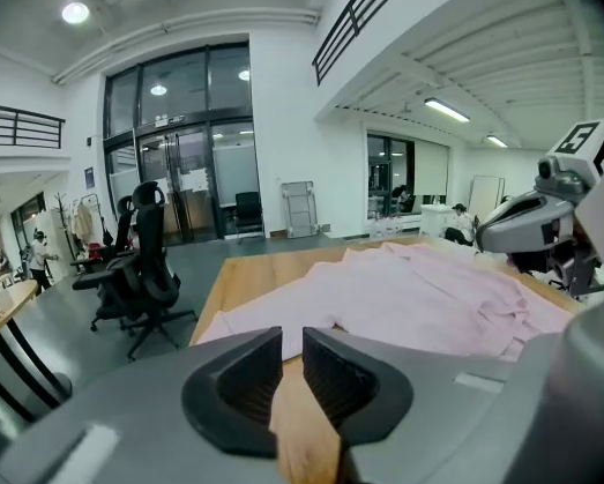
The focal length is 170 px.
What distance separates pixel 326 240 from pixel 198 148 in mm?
3255

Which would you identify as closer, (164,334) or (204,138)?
(164,334)

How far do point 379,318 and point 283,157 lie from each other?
3.482 meters

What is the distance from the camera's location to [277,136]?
3089 mm

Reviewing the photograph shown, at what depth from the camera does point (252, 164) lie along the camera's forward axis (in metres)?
3.426

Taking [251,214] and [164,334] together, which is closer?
[164,334]

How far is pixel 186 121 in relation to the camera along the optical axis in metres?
2.721

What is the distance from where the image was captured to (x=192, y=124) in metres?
2.801

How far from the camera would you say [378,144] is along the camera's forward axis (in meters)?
4.017

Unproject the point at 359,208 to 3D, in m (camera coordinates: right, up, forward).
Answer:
(1.350, 0.782, 3.963)

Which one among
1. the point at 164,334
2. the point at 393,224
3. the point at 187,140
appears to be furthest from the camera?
the point at 393,224

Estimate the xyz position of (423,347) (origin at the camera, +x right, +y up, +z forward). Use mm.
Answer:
(197, -167, 226)

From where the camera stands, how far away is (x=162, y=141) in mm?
2719

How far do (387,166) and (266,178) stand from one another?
10.350 ft

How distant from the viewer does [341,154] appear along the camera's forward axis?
137.38 inches

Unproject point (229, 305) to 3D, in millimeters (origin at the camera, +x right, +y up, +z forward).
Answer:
(-169, -150, 373)

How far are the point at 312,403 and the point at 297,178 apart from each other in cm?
355.7

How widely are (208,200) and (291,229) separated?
1888 mm

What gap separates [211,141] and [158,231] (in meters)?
3.044

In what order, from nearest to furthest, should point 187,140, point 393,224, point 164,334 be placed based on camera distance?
1. point 164,334
2. point 187,140
3. point 393,224

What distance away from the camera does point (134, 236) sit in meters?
2.846

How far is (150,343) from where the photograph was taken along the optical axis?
969mm
